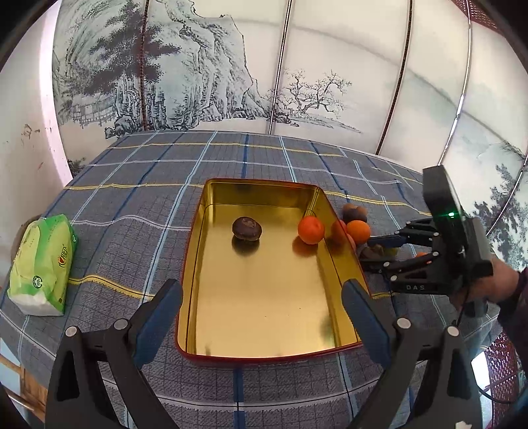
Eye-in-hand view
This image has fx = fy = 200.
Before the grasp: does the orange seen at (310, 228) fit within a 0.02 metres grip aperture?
No.
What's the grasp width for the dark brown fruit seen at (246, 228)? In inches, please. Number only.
1.5
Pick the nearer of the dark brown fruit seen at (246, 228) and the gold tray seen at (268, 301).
gold tray
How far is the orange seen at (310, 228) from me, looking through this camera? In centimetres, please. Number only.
26.3
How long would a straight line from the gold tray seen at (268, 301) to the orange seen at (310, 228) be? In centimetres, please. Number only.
11.0
